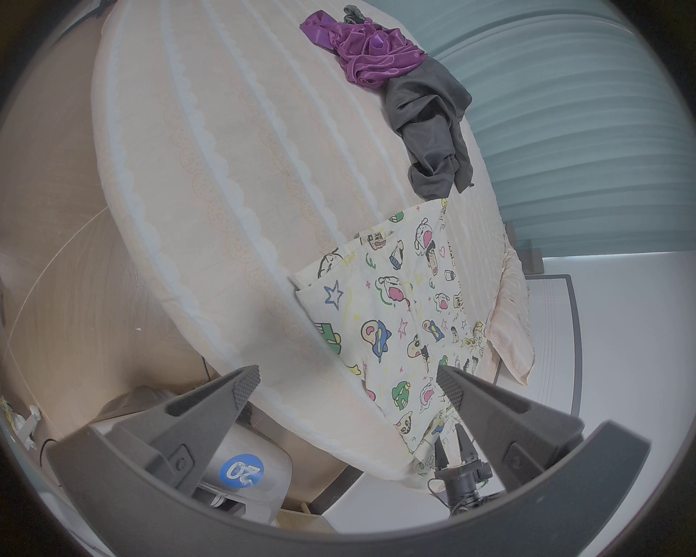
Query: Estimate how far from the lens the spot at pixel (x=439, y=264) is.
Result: Roughly 13.4 in
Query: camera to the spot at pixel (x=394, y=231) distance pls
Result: Roughly 10.0 in
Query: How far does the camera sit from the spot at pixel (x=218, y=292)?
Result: Roughly 5.1 in
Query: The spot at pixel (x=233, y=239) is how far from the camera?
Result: Roughly 5.4 in
